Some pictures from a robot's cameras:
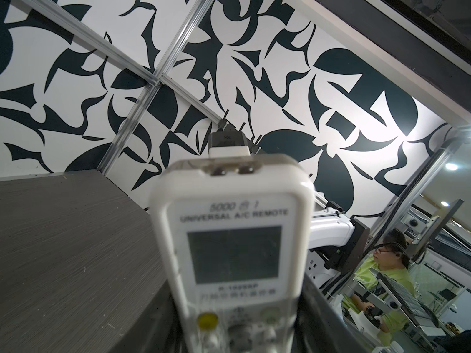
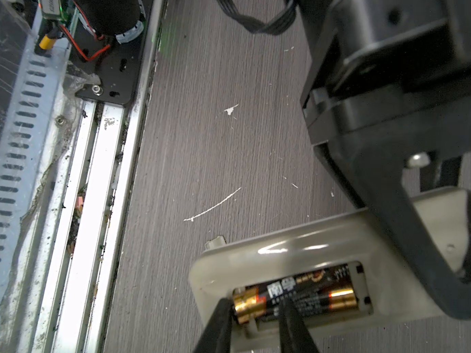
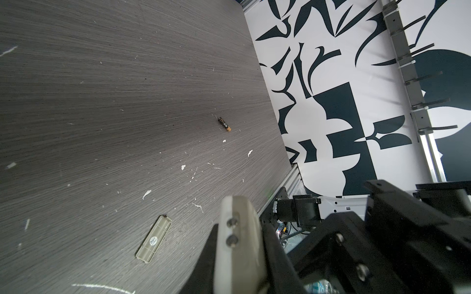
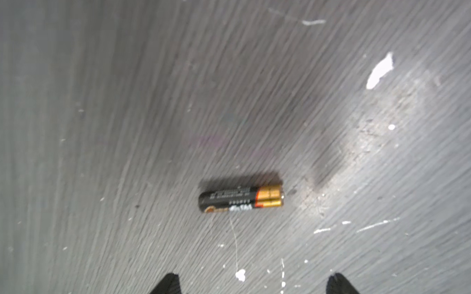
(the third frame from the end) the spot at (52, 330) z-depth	26cm
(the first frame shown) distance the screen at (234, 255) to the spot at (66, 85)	71cm
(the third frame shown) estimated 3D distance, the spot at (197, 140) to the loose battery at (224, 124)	10cm
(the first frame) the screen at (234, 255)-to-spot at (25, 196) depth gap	45cm
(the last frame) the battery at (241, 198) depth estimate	11cm
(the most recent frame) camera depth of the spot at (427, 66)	8cm
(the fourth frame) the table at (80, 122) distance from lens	13cm
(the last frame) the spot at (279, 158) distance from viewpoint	11cm
